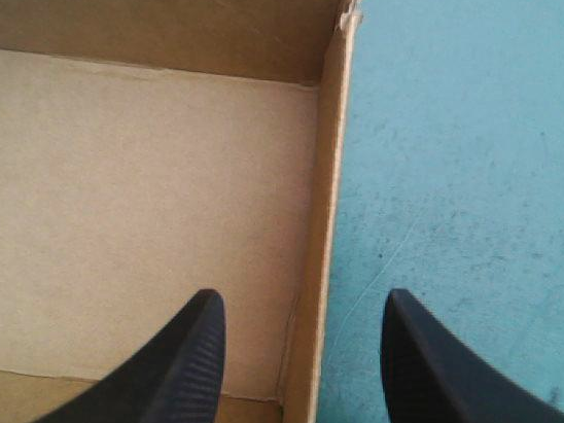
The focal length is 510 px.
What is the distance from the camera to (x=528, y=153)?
285 millimetres

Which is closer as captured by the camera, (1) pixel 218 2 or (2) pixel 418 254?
(1) pixel 218 2

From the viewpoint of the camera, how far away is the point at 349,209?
28.4cm

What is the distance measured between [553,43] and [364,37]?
4.28 inches

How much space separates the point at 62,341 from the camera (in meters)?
0.282

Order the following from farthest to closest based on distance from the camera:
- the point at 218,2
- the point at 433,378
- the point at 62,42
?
the point at 62,42
the point at 218,2
the point at 433,378

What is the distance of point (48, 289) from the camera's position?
0.929ft

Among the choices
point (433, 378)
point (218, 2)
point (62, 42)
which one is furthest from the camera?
point (62, 42)

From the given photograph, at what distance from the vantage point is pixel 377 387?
0.277 metres

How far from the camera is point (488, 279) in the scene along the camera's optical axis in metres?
0.280

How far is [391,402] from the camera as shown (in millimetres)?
112

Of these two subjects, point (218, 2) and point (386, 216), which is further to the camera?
point (386, 216)

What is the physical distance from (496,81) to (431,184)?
0.233 ft

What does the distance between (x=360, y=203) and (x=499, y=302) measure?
3.64 inches

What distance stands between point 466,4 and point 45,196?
0.264 metres

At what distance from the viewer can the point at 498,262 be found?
0.281 m

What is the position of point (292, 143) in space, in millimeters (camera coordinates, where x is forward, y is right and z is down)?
(287, 6, -39)

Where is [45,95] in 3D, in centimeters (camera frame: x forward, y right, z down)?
(29.1, -13.3, -6.6)

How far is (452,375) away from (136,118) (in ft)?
0.811

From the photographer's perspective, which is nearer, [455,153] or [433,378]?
[433,378]

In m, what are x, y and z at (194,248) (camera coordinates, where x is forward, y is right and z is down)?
(0.284, -0.049, 0.020)

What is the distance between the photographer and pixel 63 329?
11.09 inches

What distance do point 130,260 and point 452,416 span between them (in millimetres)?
236
